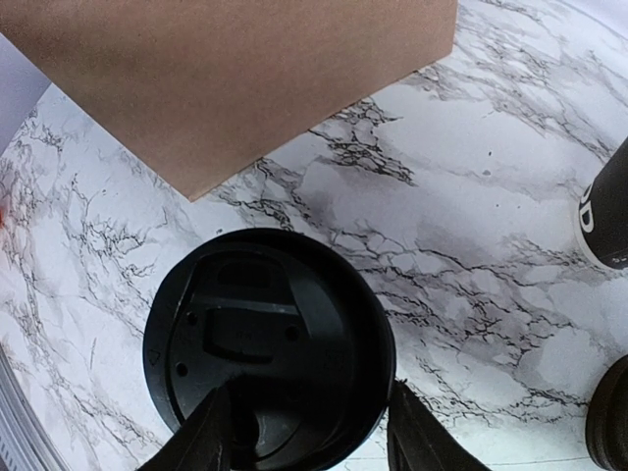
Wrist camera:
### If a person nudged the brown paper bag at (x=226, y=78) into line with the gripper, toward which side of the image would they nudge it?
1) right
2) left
1

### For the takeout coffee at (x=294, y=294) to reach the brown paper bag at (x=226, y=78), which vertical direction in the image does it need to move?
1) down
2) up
2

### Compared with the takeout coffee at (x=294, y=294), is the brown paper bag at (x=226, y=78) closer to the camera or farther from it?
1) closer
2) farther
2

